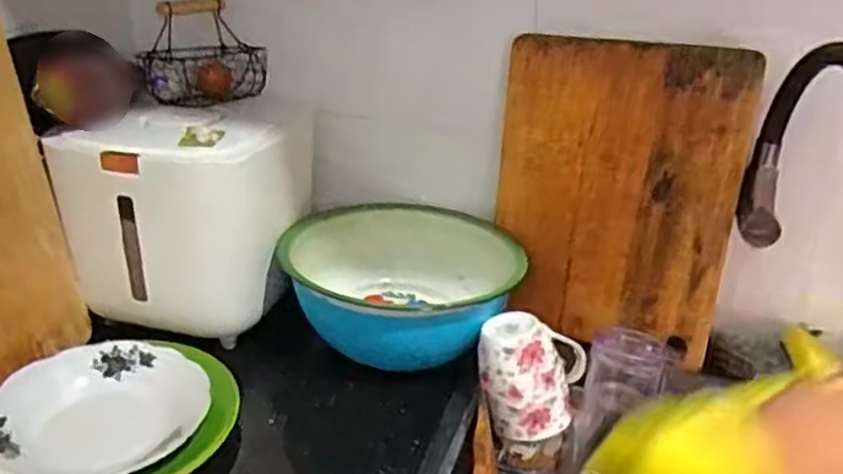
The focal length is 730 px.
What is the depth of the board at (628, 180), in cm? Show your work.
Endpoints: (683, 43), (685, 365)
True span ~ 35.5 cm
Apparent span = sqrt((685 - 683)**2 + (365 - 43)**2) = 322 px
Depth = focal length * true span / apparent span = 730 * 35.5 / 322 = 80.5 cm
